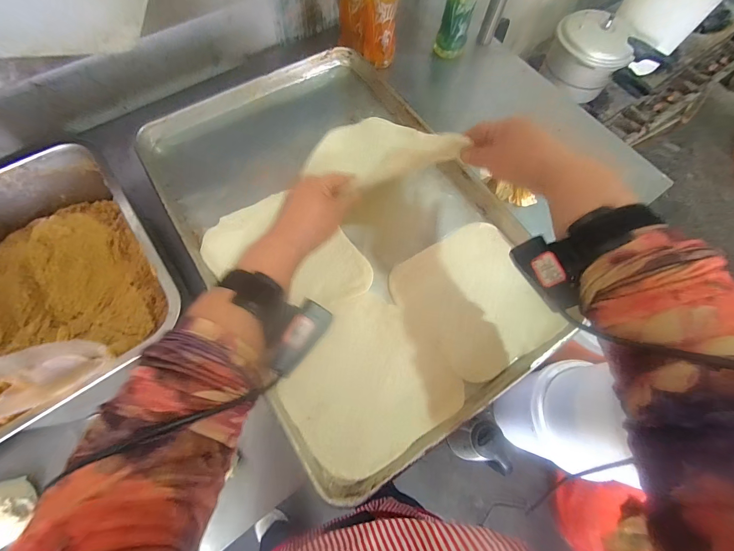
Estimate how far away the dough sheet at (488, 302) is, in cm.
43.7
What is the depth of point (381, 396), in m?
0.384
